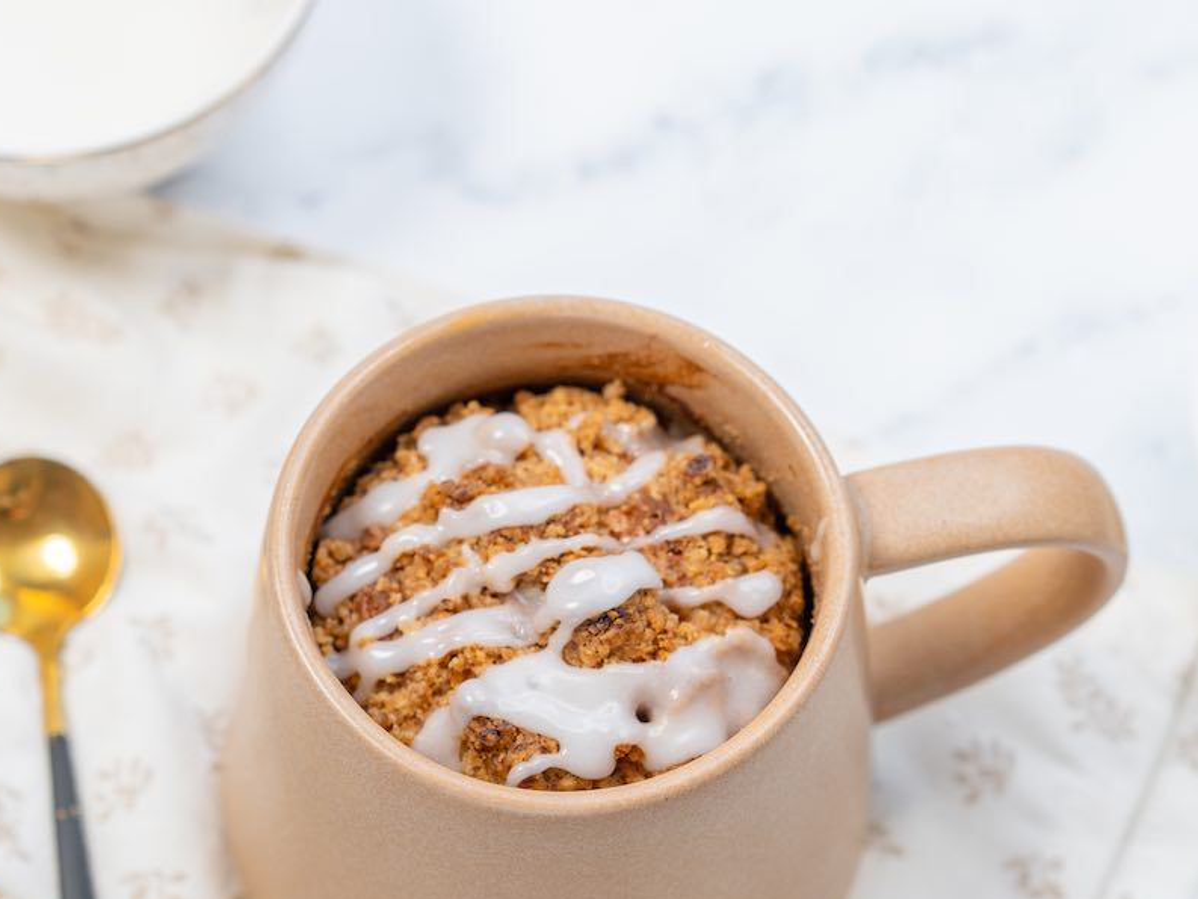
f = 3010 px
Can you tell how far the mug cake is from the camera in cm? Just the number. -> 41
The mug rim is how far from the camera in cm? Just the number. -> 39
How much more remote from the camera is the spot at <490, 259> than the ceramic mug at <676, 842> in cm? Just the number. -> 14
